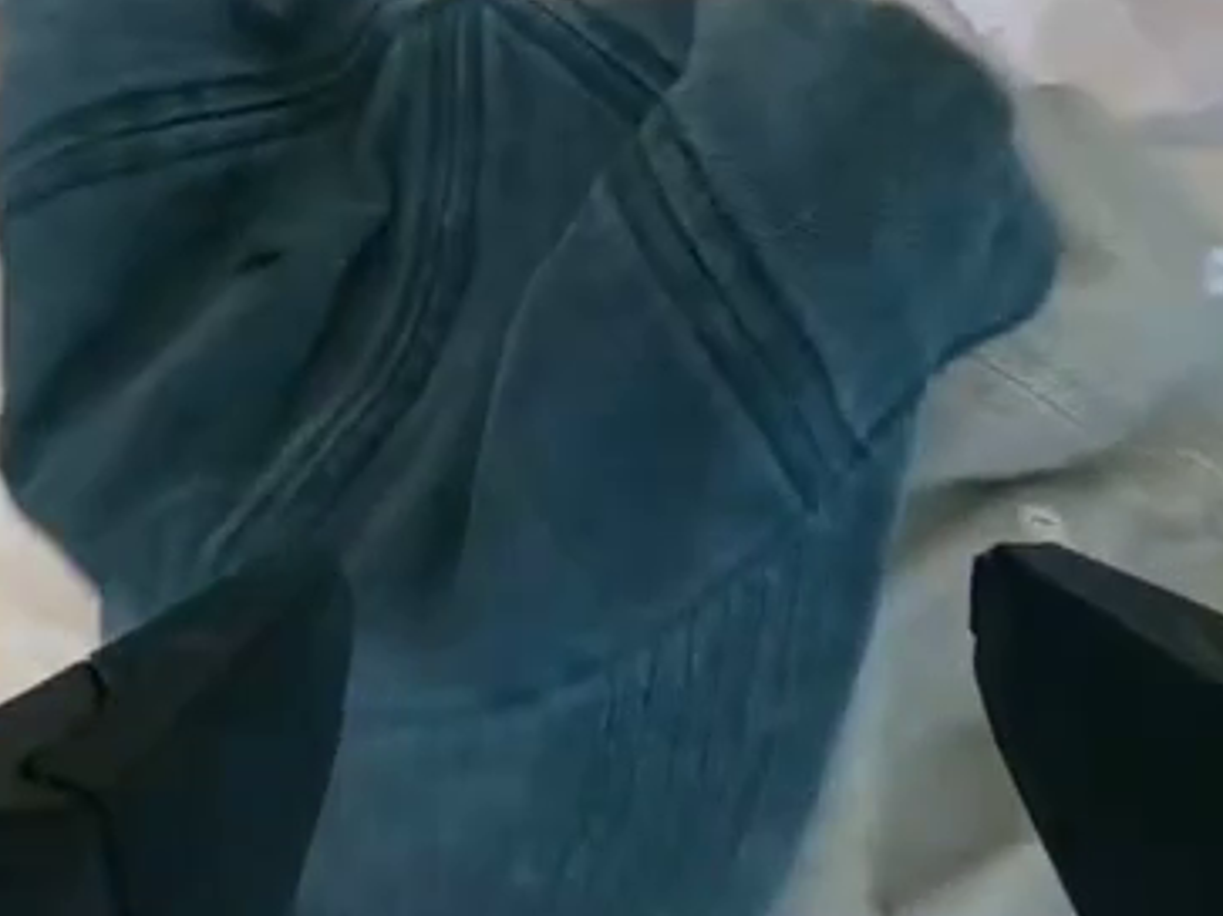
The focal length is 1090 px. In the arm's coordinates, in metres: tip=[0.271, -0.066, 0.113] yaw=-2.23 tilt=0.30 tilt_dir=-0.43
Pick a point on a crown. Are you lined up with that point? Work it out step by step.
Crown: pixel (520, 341)
Where the gripper would land: (655, 496)
Offset right in the image ≈ -0.019 m
Offset up in the image ≈ 0.022 m
Image right, in the arm's axes = (cos(yaw), sin(yaw)) = (cos(-2.23), sin(-2.23)) = (-0.612, -0.790)
Image up, in the arm's axes = (-sin(yaw), cos(yaw)) = (0.790, -0.612)
Move = offset right × image right + offset up × image up = -0.019 × (-0.612, -0.790) + 0.022 × (0.790, -0.612) = (0.029, 0.002) m
Target = tip + move = (0.271, -0.066) + (0.029, 0.002) = (0.300, -0.064) m
Length of the move = √(0.029² + 0.002²) = 0.029 m
Lined up (within 0.02 m)? 0.029 ≥ 0.02, so no
